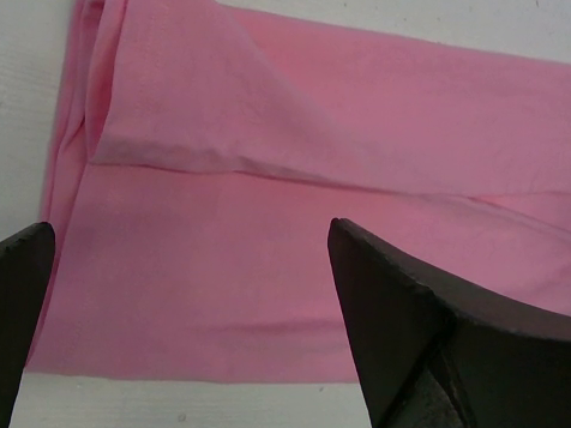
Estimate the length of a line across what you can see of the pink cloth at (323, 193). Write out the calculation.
Actual span ≈ 20.8 cm
Endpoints: (308, 380), (337, 27)
Span in pixels = √((337 − 308)² + (380 − 27)²) = 354 px
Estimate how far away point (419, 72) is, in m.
0.296
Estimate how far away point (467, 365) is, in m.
0.071
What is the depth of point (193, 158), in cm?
22.7
